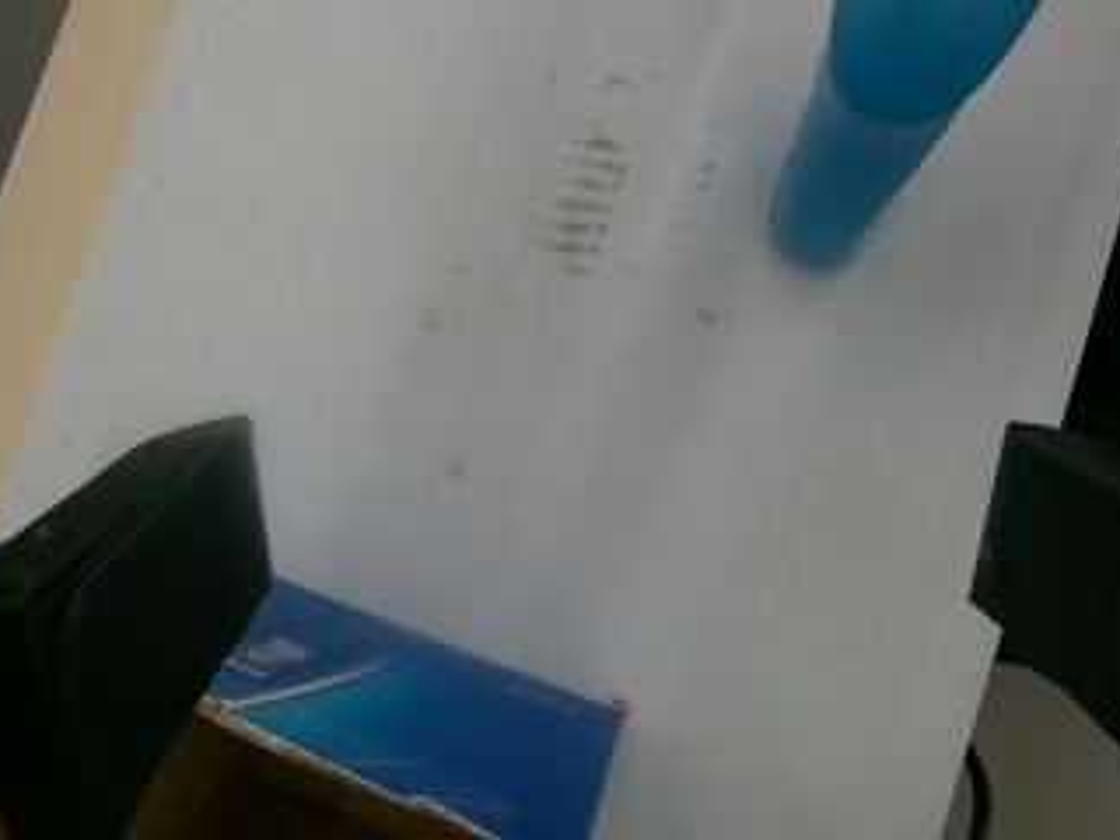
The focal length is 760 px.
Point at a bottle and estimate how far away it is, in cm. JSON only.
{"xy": [876, 120], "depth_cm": 22.2}
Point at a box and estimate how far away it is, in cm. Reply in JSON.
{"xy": [414, 712], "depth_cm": 27.0}
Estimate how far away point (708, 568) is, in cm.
35.1
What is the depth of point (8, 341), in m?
0.44
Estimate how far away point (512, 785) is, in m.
0.24
